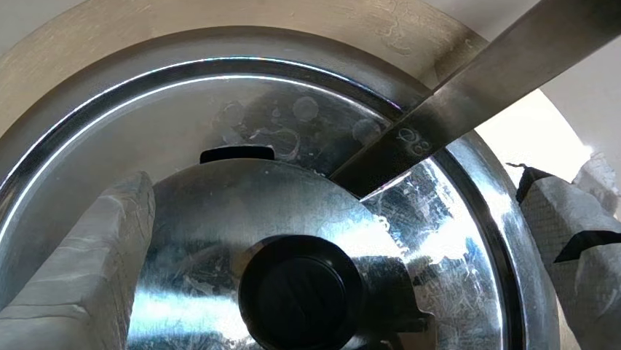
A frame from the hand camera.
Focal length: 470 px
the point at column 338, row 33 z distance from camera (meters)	0.180
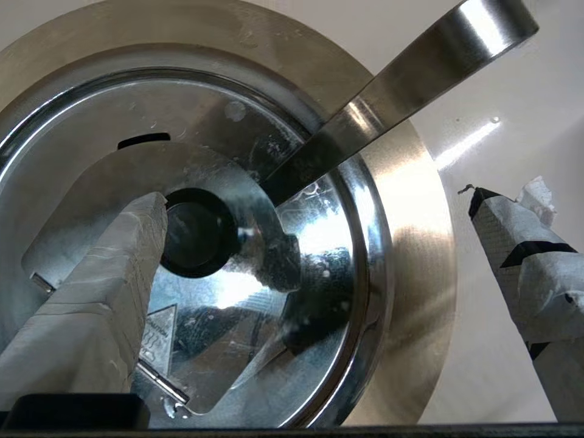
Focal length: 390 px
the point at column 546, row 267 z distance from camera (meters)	0.084
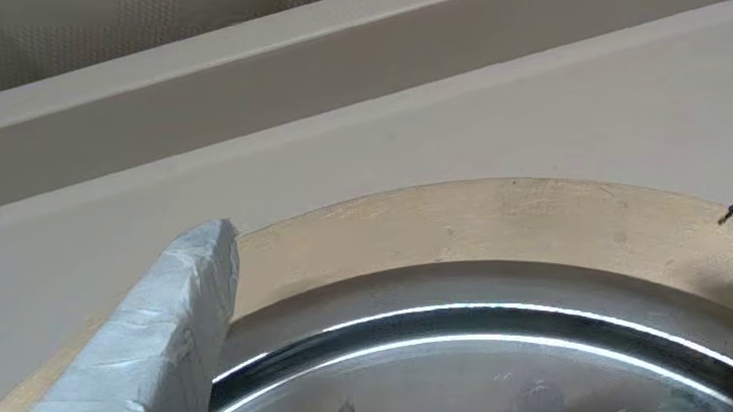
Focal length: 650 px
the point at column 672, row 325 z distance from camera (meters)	0.132
